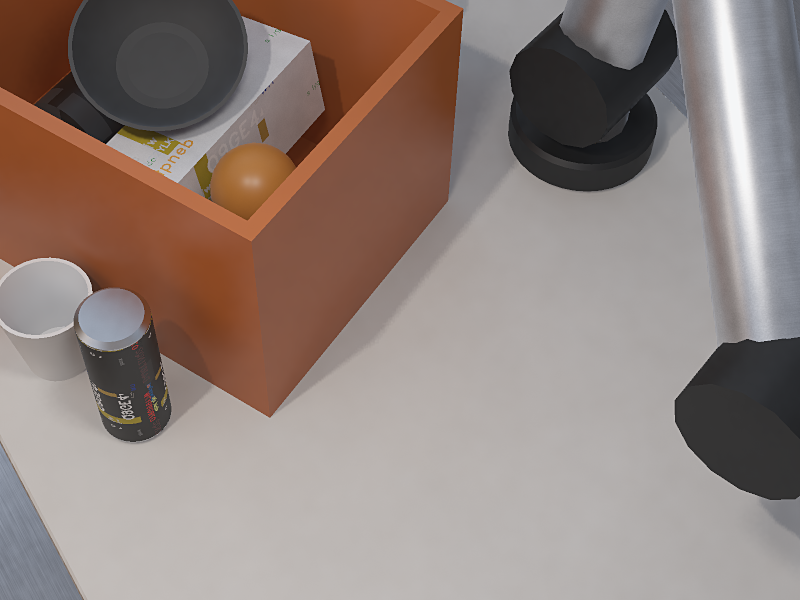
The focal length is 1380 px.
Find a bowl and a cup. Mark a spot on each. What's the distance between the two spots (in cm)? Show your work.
Bowl: at (157, 59), depth: about 104.1 cm
Cup: at (45, 310), depth: about 108.1 cm
Difference across the image: about 21.2 cm
Depth difference = 108.1 - 104.1 = 4.0 cm
Distance = sqrt(difference across the image^2 + depth difference^2) = sqrt(21.2^2 + 4.0^2) = 21.6 cm
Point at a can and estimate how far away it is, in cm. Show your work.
Position in the image: (123, 363)
Edges: (88, 373), (159, 355)
Size in pixels = sqrt((159 - 88)^2 + (373 - 355)^2) = 73 px
True size: about 5.0 cm
Depth = focal length * true size / size in pixels = 1380 * 5.0 / 73 = 94.5 cm
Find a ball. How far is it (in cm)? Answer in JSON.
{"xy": [249, 177], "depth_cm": 98.2}
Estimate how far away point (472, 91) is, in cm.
126.3
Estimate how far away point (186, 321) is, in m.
1.020
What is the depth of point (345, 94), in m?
1.142
